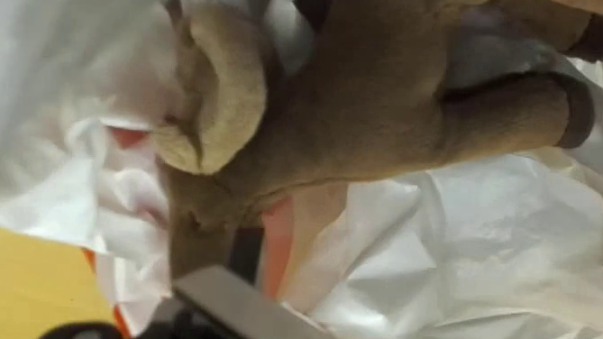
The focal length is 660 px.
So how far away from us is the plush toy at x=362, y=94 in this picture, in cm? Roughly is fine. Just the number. 20
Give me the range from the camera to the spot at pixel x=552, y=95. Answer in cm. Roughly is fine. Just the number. 22
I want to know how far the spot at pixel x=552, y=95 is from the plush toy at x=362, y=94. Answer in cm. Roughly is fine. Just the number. 7
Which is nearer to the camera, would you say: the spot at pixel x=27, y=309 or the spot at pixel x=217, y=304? spot at pixel x=217, y=304
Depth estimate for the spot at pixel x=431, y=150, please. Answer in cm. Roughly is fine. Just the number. 21
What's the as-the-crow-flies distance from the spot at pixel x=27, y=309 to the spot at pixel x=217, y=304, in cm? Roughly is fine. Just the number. 45
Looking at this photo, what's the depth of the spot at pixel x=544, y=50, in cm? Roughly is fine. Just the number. 24
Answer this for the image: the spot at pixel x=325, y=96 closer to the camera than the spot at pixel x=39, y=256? Yes
